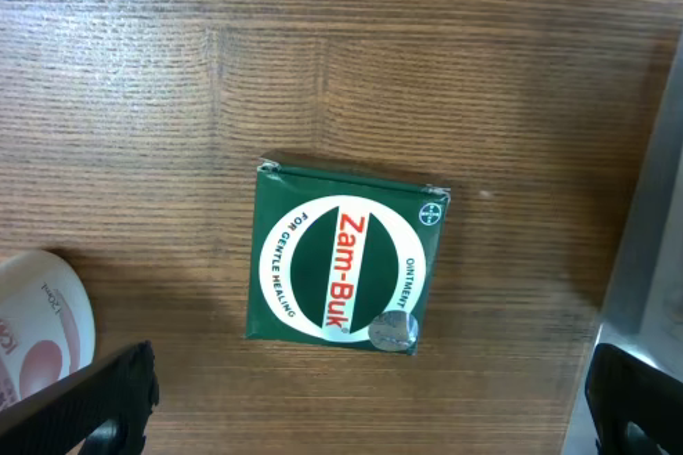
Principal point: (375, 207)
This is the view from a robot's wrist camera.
Q: Give the vector from the gripper fingertips to the white bottle in mm, in the camera frame with x right, y down, z forward.
A: -109, 1, 39
